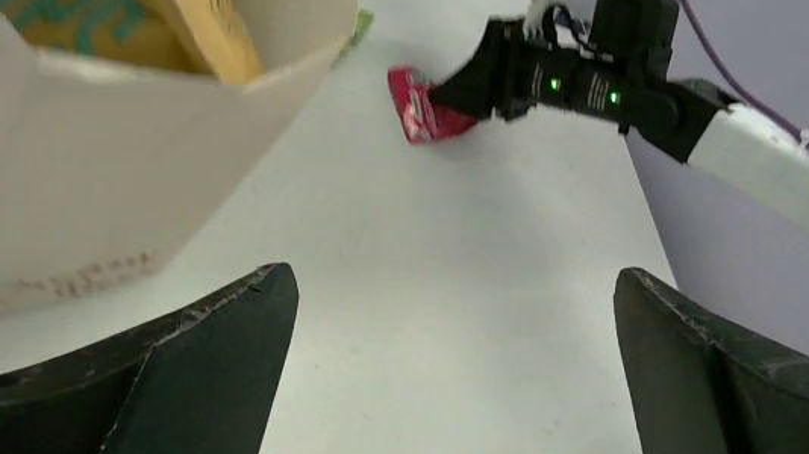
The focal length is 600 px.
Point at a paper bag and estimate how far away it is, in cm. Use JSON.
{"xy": [123, 156], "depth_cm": 22.9}
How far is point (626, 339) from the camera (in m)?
0.139
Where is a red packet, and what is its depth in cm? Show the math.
Pixel: (426, 123)
Edge pixels: (389, 84), (450, 137)
Apparent span = sqrt((450 - 389)^2 + (137 - 84)^2) = 81 px
Actual span: about 8.3 cm
Depth = focal length * actual span / apparent span = 600 * 8.3 / 81 = 61.5 cm
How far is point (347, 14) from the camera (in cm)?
25.2
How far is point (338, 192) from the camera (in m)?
0.530
